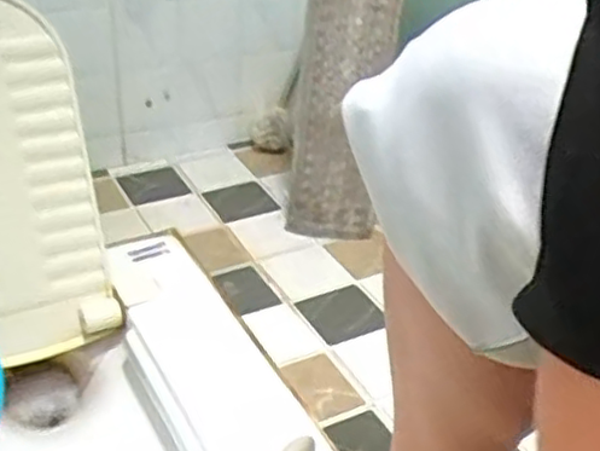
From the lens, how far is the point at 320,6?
1.08 m

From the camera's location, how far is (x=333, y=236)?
113.5 centimetres

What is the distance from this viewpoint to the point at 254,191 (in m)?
1.25

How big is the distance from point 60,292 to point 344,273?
1.202 ft

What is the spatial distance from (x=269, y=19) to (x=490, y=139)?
1051 mm

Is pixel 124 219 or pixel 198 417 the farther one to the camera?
pixel 124 219

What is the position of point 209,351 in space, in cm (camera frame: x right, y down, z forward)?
(-10.7, 14.9, 94.0)

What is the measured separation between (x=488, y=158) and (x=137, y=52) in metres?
0.92

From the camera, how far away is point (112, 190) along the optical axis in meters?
1.24

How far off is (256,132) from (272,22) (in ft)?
0.69

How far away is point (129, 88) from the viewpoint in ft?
4.10

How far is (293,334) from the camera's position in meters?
0.95

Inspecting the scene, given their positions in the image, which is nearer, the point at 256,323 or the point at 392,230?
the point at 392,230

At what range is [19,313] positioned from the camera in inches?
38.81

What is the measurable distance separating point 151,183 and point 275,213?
0.22m

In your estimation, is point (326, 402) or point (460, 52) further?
point (326, 402)

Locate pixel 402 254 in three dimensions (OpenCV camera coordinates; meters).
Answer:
(0.058, 0.016, 0.448)

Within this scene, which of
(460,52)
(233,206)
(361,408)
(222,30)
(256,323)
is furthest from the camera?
(222,30)

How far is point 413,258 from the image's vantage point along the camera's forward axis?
441 mm

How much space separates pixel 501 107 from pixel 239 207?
835 millimetres

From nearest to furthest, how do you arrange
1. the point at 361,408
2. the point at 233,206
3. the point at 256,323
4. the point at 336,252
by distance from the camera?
the point at 361,408
the point at 256,323
the point at 336,252
the point at 233,206

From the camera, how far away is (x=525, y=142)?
15.51 inches

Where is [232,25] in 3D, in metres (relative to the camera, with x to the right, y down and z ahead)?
(-0.114, -0.335, 1.349)
